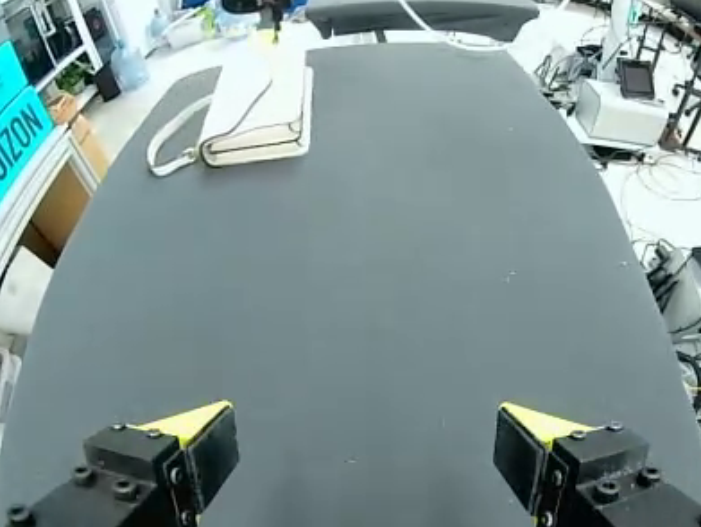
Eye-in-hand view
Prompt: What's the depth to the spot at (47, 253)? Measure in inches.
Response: 37.3

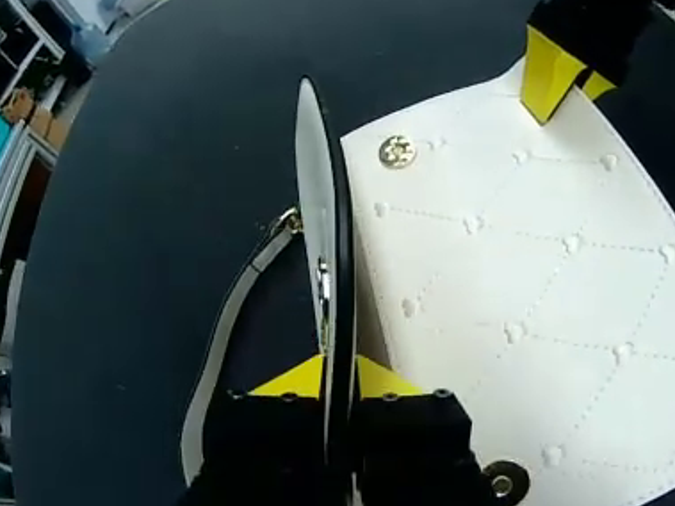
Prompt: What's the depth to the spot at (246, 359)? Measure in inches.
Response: 7.7

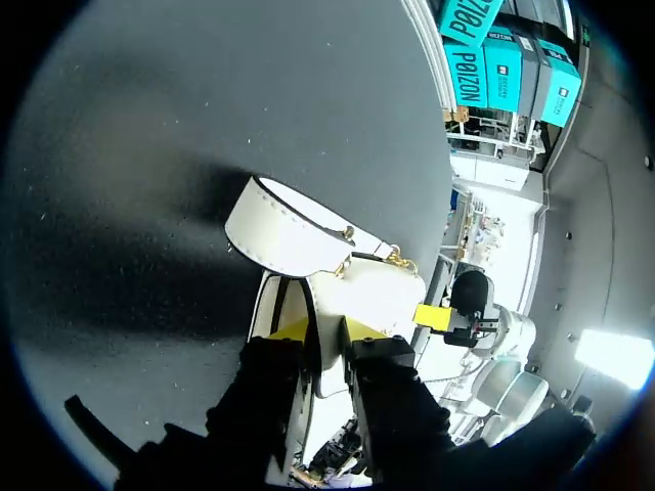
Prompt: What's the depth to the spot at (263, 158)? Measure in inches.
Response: 3.7

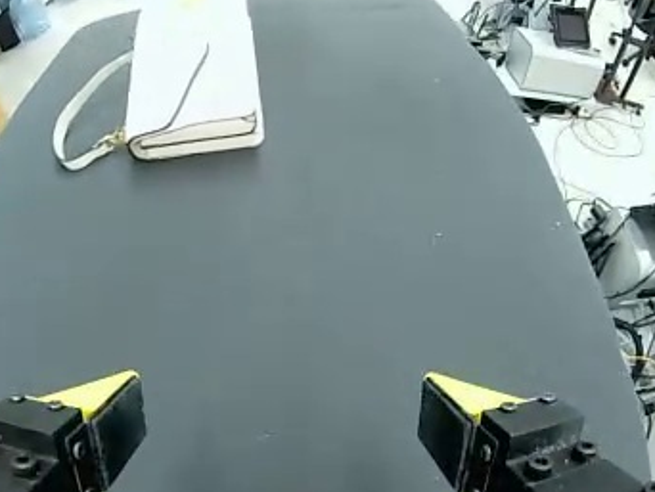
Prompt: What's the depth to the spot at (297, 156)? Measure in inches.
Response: 15.2

